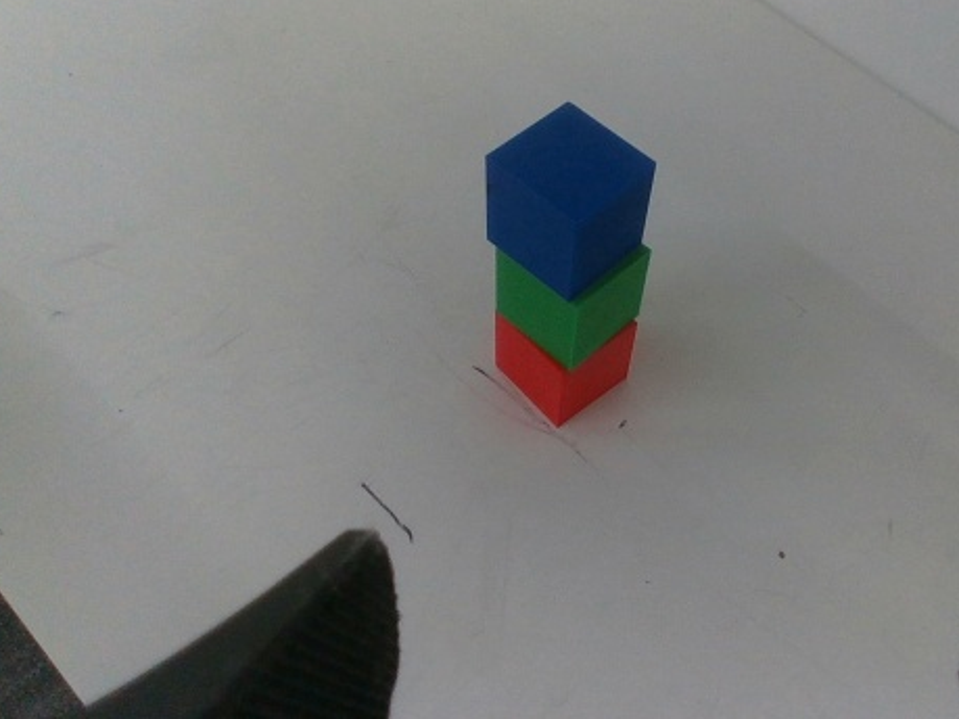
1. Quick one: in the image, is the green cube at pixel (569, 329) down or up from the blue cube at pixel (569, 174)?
down
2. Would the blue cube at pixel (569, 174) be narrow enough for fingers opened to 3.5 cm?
nope
